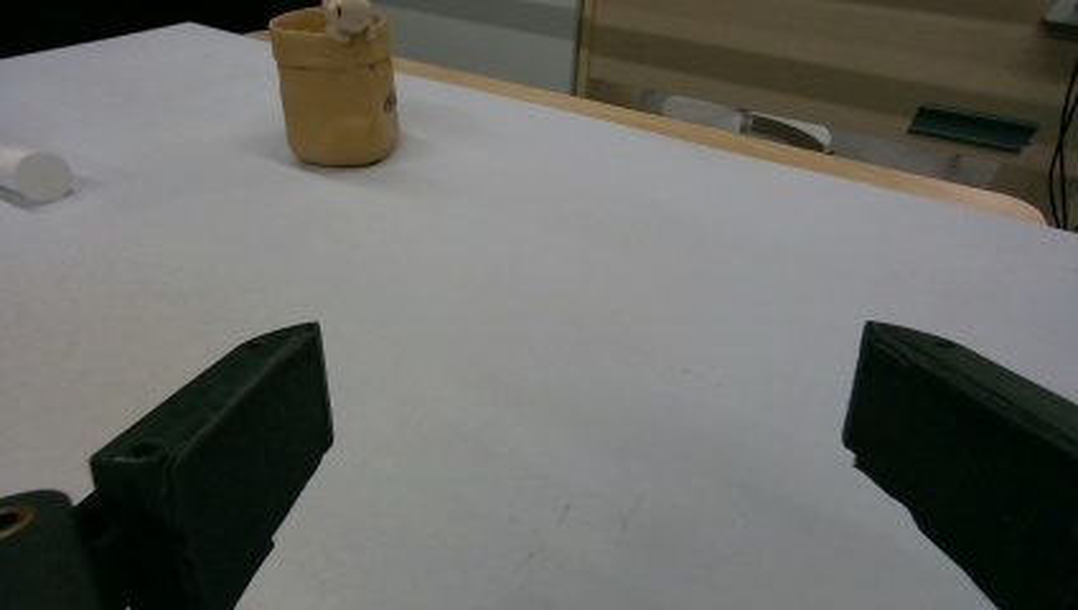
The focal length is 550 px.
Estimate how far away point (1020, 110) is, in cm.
109.4
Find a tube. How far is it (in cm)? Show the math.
Pixel: (31, 174)
Endpoints: (30, 203), (39, 150)
Apparent size = sqrt((39 - 30)**2 + (203 - 150)**2) = 54 px
True size ~ 2.9 cm
Depth = focal length * true size / apparent size = 550 * 2.9 / 54 = 29.5 cm
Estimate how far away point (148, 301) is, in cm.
23.8
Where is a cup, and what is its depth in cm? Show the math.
Pixel: (336, 87)
Endpoints: (282, 94), (392, 75)
Apparent size = sqrt((392 - 282)**2 + (94 - 75)**2) = 112 px
True size ~ 6.5 cm
Depth = focal length * true size / apparent size = 550 * 6.5 / 112 = 31.9 cm
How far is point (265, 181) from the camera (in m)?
0.328
